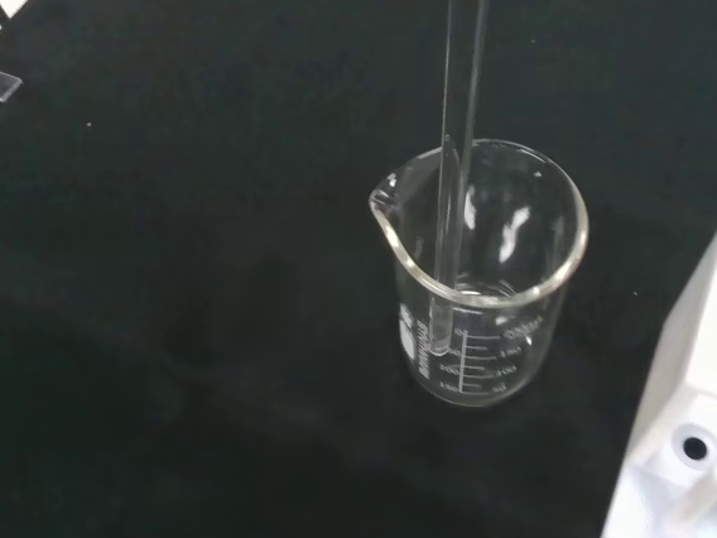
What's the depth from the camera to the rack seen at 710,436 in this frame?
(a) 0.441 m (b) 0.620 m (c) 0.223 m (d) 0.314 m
(d)
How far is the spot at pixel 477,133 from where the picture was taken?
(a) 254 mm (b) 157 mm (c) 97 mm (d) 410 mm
(d)
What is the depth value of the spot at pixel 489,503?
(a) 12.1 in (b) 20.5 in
(a)
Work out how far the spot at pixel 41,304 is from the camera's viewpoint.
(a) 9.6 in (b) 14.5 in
(b)
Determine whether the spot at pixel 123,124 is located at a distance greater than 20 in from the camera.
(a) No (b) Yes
(a)
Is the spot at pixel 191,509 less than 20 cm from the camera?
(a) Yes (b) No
(b)
